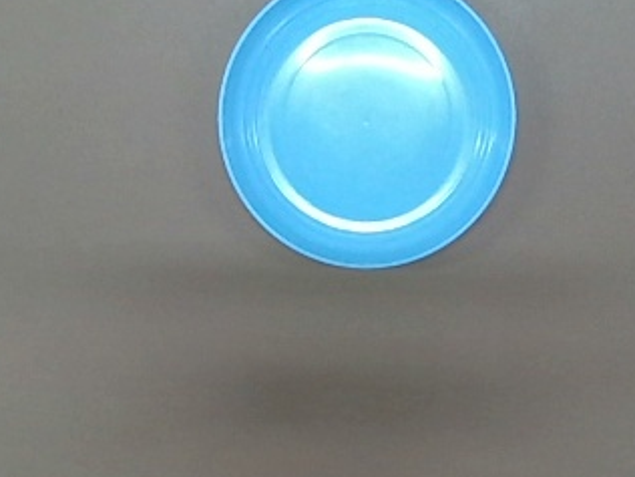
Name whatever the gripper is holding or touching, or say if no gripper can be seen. No gripper visible
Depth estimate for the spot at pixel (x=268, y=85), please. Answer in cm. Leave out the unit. 54.0
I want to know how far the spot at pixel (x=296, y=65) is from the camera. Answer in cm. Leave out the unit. 53.7
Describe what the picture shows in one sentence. A shiny, round blue plate sits on a plain grey surface, with its top edge cut off by the frame.
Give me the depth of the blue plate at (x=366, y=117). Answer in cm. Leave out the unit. 54.1
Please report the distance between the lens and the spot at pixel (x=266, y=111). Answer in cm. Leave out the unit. 54.4
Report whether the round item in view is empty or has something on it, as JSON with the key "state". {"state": "empty"}
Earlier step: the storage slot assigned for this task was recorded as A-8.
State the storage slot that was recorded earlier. A-8
